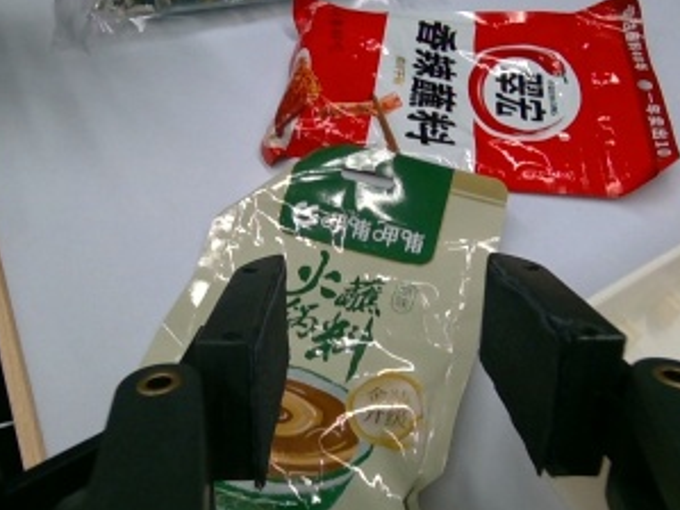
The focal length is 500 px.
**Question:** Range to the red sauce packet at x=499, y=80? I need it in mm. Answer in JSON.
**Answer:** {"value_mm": 296}

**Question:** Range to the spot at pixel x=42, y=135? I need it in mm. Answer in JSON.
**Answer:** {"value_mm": 291}

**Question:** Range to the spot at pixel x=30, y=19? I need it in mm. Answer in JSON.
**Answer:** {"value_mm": 365}

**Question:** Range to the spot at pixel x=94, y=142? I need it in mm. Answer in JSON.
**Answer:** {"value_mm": 285}

